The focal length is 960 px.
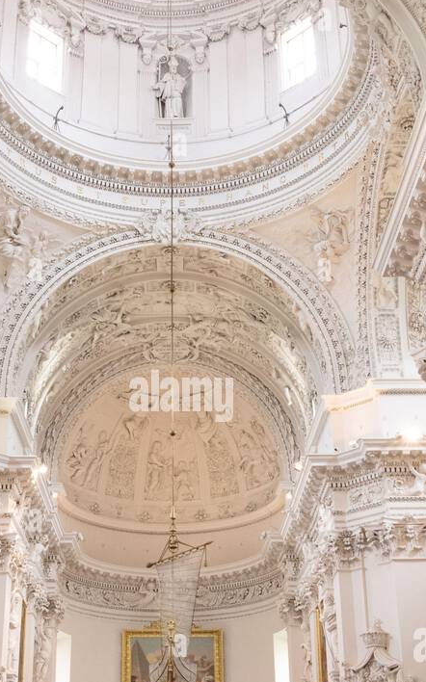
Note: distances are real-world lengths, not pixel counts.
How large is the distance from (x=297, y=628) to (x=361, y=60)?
1390 cm

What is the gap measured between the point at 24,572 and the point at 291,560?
24.4 ft

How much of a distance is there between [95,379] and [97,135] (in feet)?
21.1

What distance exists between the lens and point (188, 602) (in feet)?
71.8

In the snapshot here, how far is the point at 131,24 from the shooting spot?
2442cm

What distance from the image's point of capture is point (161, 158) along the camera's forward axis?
2275 cm

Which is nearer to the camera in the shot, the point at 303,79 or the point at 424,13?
the point at 424,13

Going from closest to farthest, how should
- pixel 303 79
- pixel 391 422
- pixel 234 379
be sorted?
pixel 391 422
pixel 303 79
pixel 234 379

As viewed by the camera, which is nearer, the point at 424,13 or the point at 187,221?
the point at 424,13

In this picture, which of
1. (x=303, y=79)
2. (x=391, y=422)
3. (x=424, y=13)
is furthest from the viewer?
(x=303, y=79)

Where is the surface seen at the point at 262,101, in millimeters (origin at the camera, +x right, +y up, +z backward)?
(1140, 5522, -23081)

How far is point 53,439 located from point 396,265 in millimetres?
14838

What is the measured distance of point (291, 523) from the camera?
23.4 metres

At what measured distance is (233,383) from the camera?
27242mm

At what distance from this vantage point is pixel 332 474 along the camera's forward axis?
18.9 meters

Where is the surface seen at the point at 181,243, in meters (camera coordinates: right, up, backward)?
(-0.69, 2.12, -21.34)

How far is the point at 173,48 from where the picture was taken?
2452 centimetres

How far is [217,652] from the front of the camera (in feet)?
95.7

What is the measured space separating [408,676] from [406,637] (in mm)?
724

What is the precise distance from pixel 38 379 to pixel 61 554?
6.26 meters

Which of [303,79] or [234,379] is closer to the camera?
[303,79]

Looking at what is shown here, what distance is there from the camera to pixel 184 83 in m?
24.1

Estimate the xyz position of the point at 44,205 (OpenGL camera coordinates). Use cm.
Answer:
(-354, 282, -2044)
